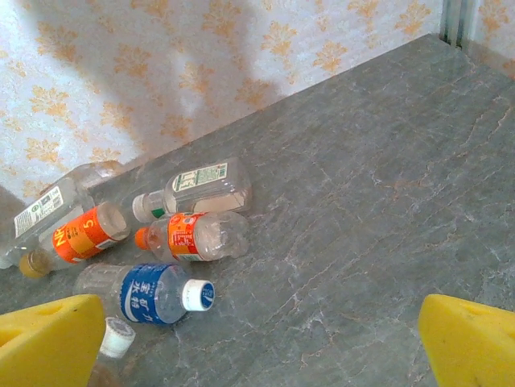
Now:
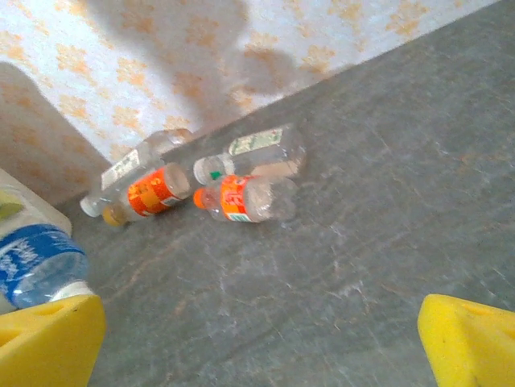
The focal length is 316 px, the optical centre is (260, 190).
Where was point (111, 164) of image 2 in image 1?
[24, 203]
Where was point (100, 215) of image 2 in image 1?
[14, 266]
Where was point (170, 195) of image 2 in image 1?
[106, 238]
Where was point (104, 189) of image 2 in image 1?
[18, 235]
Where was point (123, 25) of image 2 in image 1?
[39, 51]
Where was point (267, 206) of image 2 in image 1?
[221, 245]
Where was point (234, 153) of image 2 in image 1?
[178, 189]
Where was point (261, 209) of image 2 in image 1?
[215, 248]
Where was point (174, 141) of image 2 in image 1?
[102, 174]
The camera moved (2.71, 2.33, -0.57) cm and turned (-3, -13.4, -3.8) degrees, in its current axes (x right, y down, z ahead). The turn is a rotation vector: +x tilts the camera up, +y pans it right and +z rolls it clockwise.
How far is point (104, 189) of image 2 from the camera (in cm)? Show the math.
In image 1: (18, 235)
Lens distortion: small
With the camera's turn undone = (18, 235) rotated by (3, 13.4, 3.8) degrees = (118, 202)
Disparity in x = 118 − 104 = 14 px
Pixels from centre = 118 − 260 = -142 px
Depth = (focal length × move right − pixels from centre × move ahead) ÷ disparity = (316 × 2.71 − (-142) × (-0.57)) ÷ 14 = (856.36 − 80.94) ÷ 14 = 775.42 ÷ 14 = 55.4 cm
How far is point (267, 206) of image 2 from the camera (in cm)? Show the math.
In image 1: (221, 245)
Lens distortion: small
With the camera's turn undone = (221, 245) rotated by (3, 13.4, 3.8) degrees = (292, 228)
Disparity in x = 292 − 267 = 25 px
Pixels from centre = 292 − 260 = 32 px
Depth = (focal length × move right − pixels from centre × move ahead) ÷ disparity = (316 × 2.71 − 32 × (-0.57)) ÷ 25 = (856.36 − (-18.24)) ÷ 25 = 874.6 ÷ 25 = 35.0 cm
